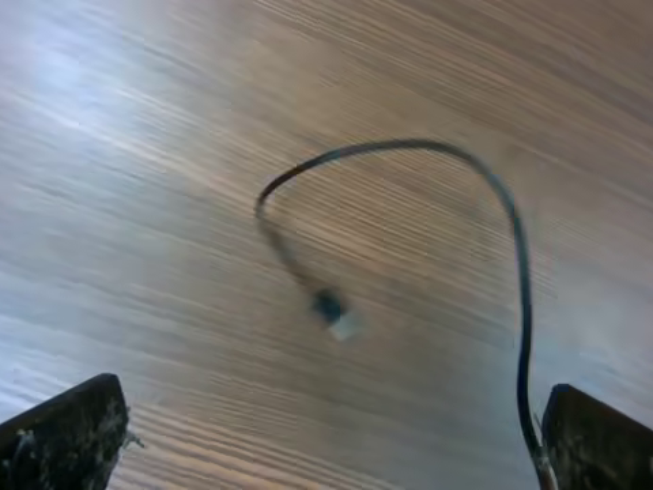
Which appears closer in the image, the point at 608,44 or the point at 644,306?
the point at 608,44

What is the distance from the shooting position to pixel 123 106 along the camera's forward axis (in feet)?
0.745

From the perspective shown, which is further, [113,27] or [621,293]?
[621,293]

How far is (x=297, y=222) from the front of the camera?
9.69 inches

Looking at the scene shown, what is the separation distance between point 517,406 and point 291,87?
0.240 meters

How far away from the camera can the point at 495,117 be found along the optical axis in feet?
0.831

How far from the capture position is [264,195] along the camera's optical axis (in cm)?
24.2

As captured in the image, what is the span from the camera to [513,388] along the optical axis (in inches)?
10.93

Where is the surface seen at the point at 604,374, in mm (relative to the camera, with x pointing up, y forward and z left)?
(-87, 286, -186)

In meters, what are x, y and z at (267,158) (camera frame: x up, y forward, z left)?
(0.047, 0.240, 0.032)

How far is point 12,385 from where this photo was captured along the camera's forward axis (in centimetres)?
23.8

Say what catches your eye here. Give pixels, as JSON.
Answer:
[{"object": "cable", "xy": [527, 327]}]

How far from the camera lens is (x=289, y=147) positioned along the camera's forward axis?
0.240 metres

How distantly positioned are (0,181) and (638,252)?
371 millimetres

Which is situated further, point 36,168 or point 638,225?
point 638,225

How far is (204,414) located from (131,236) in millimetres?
108

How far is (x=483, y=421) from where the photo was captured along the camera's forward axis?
0.278 metres

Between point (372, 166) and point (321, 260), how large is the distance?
0.060 m
